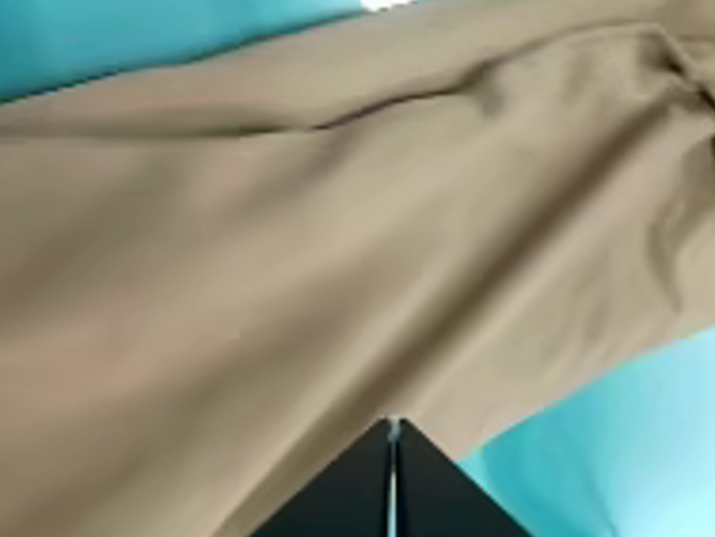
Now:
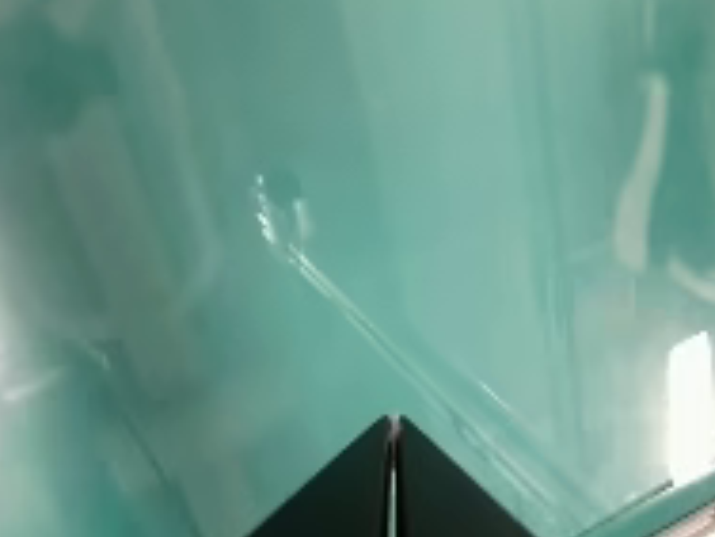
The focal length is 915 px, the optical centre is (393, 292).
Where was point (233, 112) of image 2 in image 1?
out of view
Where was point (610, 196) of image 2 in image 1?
out of view
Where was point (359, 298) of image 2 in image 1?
out of view
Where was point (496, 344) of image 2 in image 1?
out of view
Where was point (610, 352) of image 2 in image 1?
out of view
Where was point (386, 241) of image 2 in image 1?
out of view
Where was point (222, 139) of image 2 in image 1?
out of view
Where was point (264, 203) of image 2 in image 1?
out of view
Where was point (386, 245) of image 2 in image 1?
out of view
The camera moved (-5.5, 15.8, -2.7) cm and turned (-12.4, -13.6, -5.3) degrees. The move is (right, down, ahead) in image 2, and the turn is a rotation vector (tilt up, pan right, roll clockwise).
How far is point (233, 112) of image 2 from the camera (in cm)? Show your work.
Same point in image 1: out of view, so can't triangulate
Estimated depth ≈ 31.0 cm
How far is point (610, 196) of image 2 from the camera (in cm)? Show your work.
Same point in image 1: out of view, so can't triangulate
Estimated depth ≈ 39.2 cm
